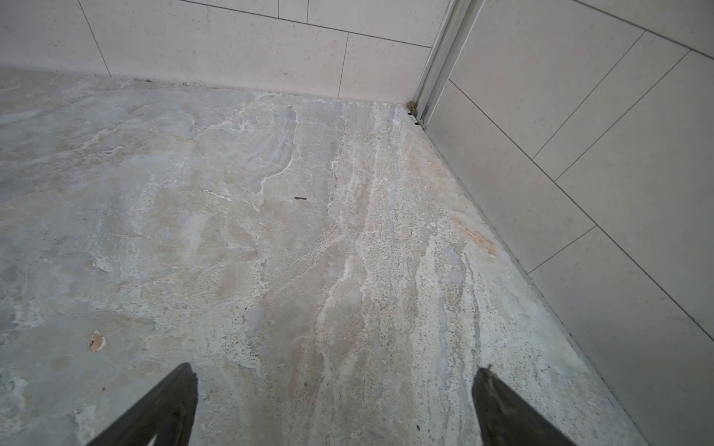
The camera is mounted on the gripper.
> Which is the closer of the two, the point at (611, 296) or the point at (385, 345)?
The point at (385, 345)
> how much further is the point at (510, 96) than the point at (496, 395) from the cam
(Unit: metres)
0.242 m
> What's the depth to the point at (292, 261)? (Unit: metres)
0.202 m
